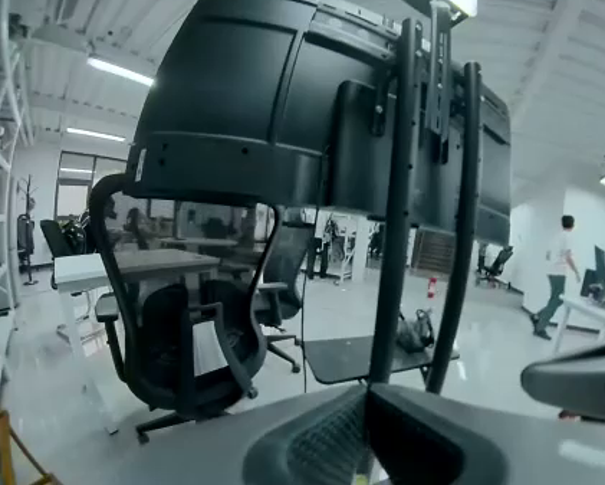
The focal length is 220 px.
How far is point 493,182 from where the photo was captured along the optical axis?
563 mm

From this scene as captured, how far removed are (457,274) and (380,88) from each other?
18.86 inches

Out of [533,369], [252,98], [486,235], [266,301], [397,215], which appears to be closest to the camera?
[533,369]

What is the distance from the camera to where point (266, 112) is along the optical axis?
437 millimetres

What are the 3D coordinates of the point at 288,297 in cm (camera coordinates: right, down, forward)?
(-10.1, 35.3, 141.0)

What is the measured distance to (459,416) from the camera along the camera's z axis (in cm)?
4.3

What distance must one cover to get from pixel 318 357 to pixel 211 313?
1.035 feet

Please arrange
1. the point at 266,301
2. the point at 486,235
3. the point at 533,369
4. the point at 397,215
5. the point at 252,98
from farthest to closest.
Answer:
the point at 266,301
the point at 486,235
the point at 252,98
the point at 397,215
the point at 533,369

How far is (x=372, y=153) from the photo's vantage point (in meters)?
0.442

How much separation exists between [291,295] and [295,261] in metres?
0.229

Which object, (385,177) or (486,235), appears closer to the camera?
(385,177)

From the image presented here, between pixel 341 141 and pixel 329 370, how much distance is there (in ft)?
1.682

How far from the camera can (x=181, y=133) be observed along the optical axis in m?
0.400

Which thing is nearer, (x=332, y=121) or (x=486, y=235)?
(x=332, y=121)

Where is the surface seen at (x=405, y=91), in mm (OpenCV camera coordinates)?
(181, -305, 359)

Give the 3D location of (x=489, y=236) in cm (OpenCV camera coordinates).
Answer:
(59.3, -4.0, 53.9)

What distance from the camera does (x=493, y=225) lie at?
1.788 ft

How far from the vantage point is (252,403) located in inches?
39.75

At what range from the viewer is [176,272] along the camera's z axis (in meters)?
0.582

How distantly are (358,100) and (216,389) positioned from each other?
0.862m

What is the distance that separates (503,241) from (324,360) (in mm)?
734

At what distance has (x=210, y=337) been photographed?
58.8cm

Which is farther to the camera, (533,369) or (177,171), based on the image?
(177,171)
